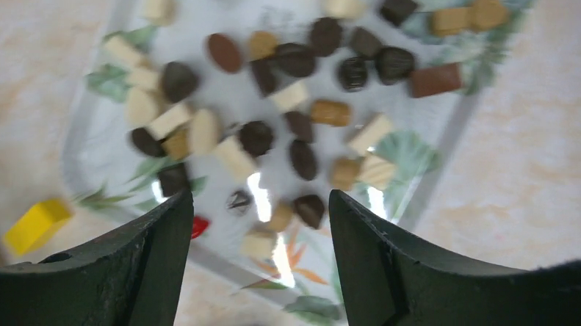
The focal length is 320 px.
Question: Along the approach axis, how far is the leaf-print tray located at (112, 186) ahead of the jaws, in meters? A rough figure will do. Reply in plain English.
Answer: Moving straight along its axis, the tool tip reaches the level of the leaf-print tray located at (112, 186) after 0.09 m.

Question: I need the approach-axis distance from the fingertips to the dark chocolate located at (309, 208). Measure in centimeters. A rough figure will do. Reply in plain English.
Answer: Along where the gripper points, the separation between its tips and the dark chocolate located at (309, 208) is 5 cm.

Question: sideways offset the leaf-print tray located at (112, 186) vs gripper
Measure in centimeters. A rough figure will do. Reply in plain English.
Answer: The horizontal offset in the image from the tool tip to the leaf-print tray located at (112, 186) is 14 cm left.

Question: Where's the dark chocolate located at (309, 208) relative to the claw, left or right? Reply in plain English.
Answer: To grasp the dark chocolate located at (309, 208), the jaws have to slide right.

